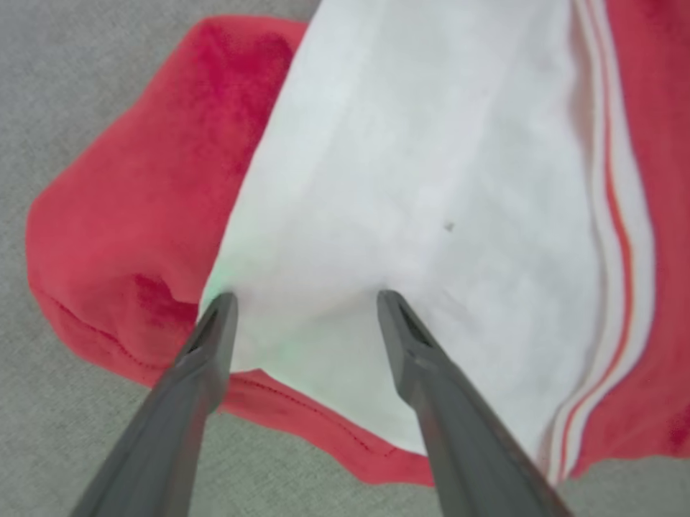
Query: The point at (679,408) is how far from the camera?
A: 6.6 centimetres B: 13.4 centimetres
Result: B
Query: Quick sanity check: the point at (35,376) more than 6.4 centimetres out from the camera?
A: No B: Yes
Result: B
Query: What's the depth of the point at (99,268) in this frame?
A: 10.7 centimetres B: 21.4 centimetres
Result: A
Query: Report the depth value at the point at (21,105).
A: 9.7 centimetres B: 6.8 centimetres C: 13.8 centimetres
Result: C
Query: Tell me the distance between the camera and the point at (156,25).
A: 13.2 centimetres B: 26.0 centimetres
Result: A
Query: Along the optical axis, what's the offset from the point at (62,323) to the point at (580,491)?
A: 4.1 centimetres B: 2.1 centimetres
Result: B
